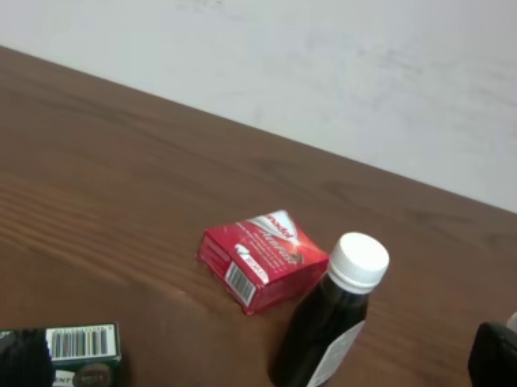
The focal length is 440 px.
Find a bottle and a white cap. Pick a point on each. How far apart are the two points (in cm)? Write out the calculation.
Bottle: at (326, 322), depth ~ 25.6 cm
White cap: at (360, 258), depth ~ 24.3 cm
Gap across the image ~ 4.2 cm
Depth gap = 25.6 - 24.3 = 1.3 cm
Straight-line distance = sqrt(gap across the image**2 + depth gap**2) = sqrt(4.2**2 + 1.3**2) = 4.4 cm
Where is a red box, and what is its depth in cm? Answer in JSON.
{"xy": [261, 254], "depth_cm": 33.6}
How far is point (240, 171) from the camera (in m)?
0.520
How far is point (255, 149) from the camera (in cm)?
58.2
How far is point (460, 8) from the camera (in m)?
0.520
